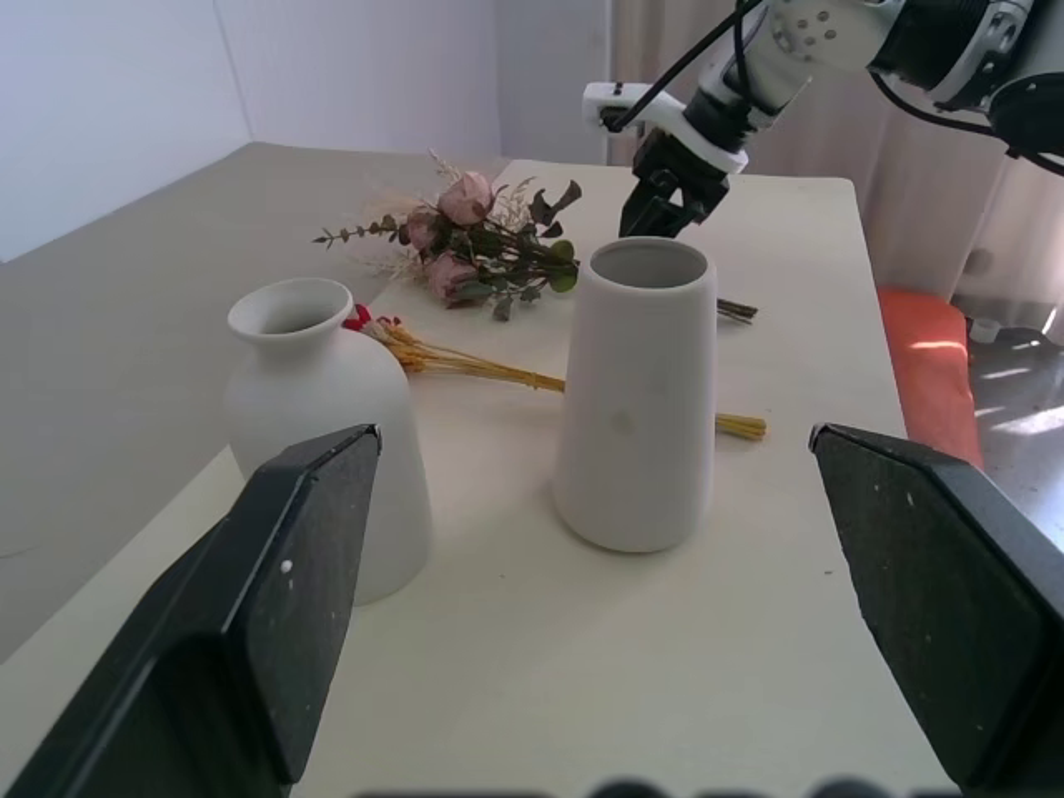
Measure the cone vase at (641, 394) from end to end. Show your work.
Actual size ≈ 14.8 cm
Endpoints: (621, 550), (661, 239)
Size in the image = √((661 − 621)² + (550 − 239)²) = 314 px
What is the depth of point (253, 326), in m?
0.249
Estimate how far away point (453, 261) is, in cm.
51.5
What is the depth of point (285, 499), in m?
0.071
